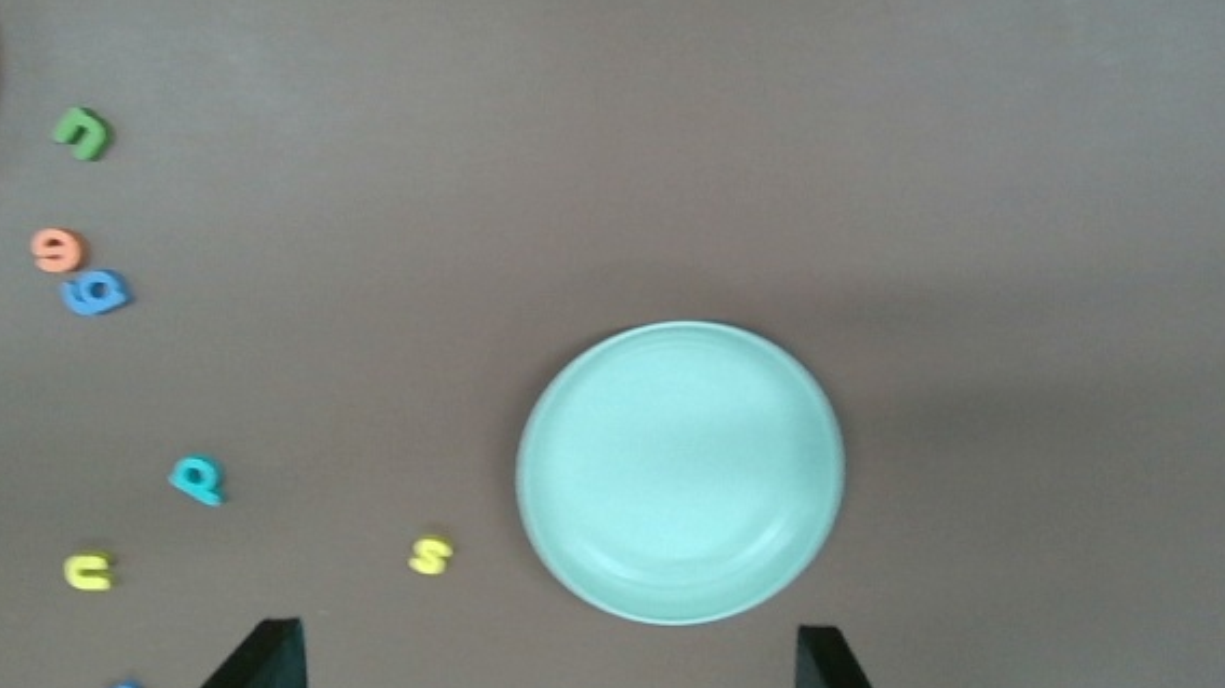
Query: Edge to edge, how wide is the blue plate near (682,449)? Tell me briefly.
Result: Measured across, the blue plate near (682,449) comes to 19.9 centimetres.
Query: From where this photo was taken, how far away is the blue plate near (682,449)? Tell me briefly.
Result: The blue plate near (682,449) lies at roughly 52.9 centimetres from the camera.
